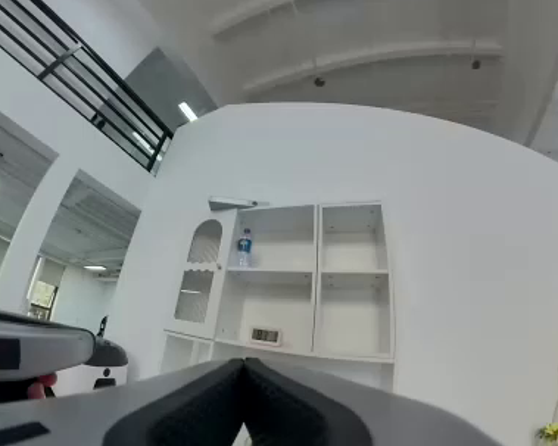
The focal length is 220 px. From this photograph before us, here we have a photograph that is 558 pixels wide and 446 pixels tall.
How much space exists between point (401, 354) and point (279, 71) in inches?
193.76

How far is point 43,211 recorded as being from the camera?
47.61 inches

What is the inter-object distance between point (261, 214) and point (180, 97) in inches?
156.84

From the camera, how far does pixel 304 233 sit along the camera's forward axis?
4.136 feet

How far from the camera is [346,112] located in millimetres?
1778

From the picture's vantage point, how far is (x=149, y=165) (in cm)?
244.8

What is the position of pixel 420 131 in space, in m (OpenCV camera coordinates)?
(1.001, -0.658, 1.444)

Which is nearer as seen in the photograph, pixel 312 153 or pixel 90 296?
pixel 312 153

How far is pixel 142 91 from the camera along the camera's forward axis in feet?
11.497

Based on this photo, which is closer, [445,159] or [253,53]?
[445,159]

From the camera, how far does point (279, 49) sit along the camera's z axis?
3.761 metres

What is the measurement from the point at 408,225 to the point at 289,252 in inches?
25.86

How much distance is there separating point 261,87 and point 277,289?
4.592 meters

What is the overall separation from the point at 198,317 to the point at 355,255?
83.5cm

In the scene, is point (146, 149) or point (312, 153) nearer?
point (312, 153)

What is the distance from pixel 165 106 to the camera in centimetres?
389.8

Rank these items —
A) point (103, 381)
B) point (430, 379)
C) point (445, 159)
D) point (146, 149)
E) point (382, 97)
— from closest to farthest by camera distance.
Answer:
1. point (430, 379)
2. point (103, 381)
3. point (445, 159)
4. point (146, 149)
5. point (382, 97)

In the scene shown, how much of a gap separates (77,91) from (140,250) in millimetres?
1987

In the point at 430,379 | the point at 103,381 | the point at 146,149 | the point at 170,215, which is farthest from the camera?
the point at 146,149

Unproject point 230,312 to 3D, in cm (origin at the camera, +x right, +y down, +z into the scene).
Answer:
(-22.7, 42.7, 98.3)

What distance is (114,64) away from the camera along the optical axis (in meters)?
2.163

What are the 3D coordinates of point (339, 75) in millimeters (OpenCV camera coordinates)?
(1202, -2832, 3965)

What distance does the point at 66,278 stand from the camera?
4487 mm
